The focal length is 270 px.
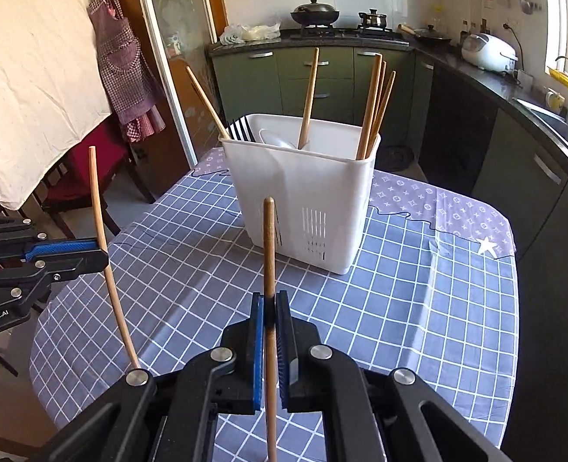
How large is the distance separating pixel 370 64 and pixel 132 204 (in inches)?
70.78

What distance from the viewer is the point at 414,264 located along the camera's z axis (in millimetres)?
306

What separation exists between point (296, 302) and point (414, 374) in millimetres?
227

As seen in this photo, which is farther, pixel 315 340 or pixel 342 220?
pixel 342 220

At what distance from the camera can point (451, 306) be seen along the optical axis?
0.26 meters

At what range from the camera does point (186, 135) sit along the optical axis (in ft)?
3.98

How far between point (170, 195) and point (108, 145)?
107.4 centimetres

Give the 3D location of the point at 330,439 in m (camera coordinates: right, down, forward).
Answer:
(0.013, 0.052, 0.051)

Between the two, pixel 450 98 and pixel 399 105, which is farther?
pixel 399 105

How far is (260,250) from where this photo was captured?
0.35 metres

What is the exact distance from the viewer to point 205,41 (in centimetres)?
134.0

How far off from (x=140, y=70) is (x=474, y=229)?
1332 mm

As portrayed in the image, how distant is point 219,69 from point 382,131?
3.847ft

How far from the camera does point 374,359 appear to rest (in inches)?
9.23

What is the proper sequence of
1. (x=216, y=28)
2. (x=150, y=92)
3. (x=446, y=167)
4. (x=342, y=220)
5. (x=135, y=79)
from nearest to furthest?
(x=342, y=220) < (x=135, y=79) < (x=150, y=92) < (x=446, y=167) < (x=216, y=28)

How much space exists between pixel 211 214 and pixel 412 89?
5.438 ft

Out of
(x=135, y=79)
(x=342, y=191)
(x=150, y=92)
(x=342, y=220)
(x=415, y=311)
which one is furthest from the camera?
(x=150, y=92)

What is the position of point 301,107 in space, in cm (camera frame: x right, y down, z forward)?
(12.4, -81.6, 163.8)

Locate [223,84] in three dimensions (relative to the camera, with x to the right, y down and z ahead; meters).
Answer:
(-0.380, -0.959, 1.538)

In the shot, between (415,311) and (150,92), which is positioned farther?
(150,92)

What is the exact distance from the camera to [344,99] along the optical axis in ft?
5.12

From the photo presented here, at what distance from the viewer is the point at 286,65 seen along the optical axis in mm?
1421

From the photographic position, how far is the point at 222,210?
16.08 inches
